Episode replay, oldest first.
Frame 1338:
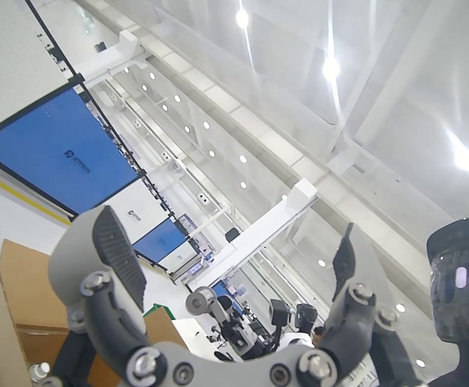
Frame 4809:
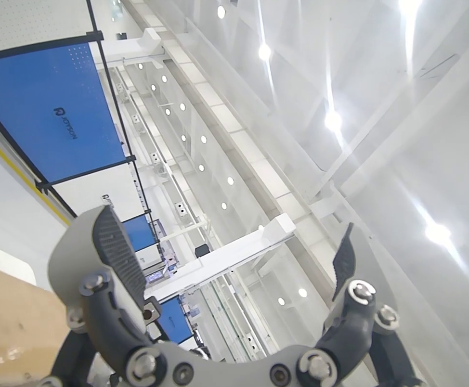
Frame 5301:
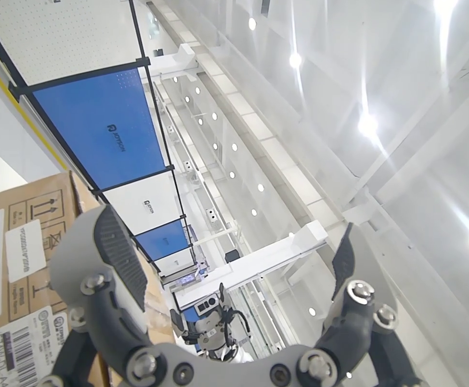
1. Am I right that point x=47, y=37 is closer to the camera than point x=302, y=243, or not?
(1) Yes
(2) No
1
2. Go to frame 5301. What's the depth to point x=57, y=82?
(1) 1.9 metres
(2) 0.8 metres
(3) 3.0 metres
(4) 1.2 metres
1
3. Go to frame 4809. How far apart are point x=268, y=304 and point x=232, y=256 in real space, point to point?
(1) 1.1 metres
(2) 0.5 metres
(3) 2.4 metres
3
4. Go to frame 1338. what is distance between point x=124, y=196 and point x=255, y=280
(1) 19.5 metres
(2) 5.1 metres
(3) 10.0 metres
2
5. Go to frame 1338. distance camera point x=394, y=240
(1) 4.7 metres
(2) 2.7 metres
1
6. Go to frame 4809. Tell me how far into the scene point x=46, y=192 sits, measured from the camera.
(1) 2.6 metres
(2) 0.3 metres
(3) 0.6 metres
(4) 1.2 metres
1
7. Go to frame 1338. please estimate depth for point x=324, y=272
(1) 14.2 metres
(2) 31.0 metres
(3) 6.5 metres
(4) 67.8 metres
3
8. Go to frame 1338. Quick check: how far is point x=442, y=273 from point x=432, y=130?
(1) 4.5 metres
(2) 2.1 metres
1
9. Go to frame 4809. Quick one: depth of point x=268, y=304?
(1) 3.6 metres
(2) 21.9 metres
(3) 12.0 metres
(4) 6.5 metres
4
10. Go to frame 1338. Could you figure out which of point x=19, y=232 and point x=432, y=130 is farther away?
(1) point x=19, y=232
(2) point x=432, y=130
2
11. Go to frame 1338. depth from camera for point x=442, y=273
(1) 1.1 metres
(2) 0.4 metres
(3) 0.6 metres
2
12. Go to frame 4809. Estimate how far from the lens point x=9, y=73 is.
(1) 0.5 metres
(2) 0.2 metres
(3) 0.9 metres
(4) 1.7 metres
4
